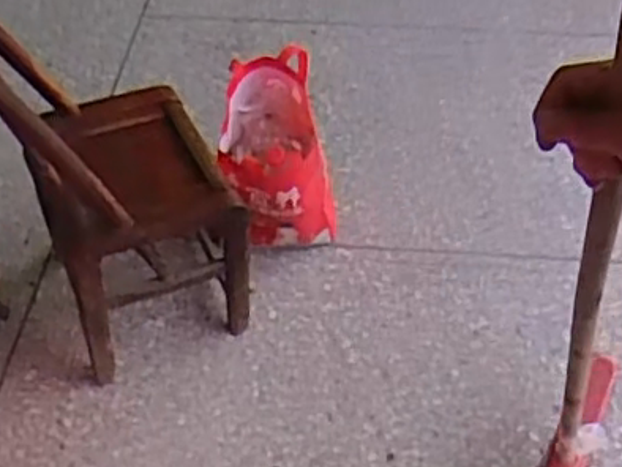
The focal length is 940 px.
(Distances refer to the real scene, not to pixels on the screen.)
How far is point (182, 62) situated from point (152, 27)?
15.4 centimetres

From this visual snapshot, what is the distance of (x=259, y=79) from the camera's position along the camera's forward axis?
166.4 centimetres

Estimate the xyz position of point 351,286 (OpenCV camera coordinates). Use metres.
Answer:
(0.074, 0.097, 1.742)

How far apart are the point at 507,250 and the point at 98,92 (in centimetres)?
105.5

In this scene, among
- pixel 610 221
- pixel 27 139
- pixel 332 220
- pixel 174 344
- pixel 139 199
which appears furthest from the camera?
pixel 332 220

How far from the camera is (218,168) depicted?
1.571 metres

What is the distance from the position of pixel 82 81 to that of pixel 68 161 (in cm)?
100.7

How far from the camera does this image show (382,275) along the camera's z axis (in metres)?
1.771

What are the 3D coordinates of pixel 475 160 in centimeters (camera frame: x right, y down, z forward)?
(35.0, -15.6, 201.4)

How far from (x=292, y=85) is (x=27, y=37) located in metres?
0.885

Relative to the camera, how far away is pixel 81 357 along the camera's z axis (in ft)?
5.289

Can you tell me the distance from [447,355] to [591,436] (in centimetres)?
49.7

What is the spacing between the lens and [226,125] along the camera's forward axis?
1688mm

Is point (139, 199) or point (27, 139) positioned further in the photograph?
point (139, 199)

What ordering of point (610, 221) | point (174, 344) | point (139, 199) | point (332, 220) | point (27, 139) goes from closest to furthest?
point (610, 221)
point (27, 139)
point (139, 199)
point (174, 344)
point (332, 220)

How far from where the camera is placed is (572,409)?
3.399 feet

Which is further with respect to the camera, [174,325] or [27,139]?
[174,325]

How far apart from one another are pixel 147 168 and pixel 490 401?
2.232 feet

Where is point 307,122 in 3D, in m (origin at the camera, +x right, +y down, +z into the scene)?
(-0.008, -0.210, 1.776)

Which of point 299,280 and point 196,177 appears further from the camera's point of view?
point 299,280

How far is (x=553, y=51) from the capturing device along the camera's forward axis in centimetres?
257.2

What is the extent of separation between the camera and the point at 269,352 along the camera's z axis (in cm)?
163.0

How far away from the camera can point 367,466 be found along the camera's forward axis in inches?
58.16
